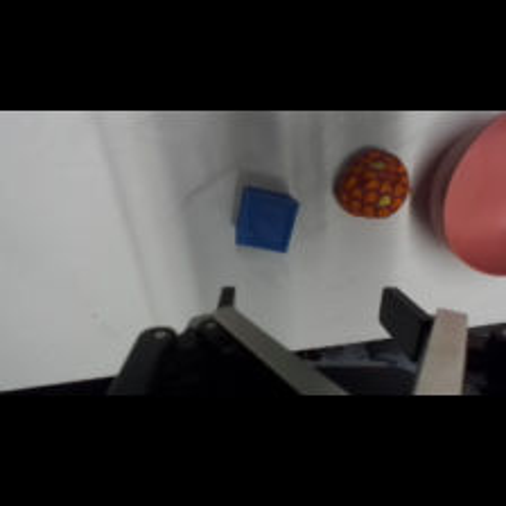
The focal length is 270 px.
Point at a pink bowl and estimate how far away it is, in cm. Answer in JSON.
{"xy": [468, 197], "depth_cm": 32.7}
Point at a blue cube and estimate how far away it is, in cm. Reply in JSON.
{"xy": [265, 217], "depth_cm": 28.0}
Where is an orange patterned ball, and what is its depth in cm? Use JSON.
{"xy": [376, 184], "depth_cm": 27.1}
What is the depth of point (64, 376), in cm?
39.8
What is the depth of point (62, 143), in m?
0.297
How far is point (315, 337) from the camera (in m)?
0.392
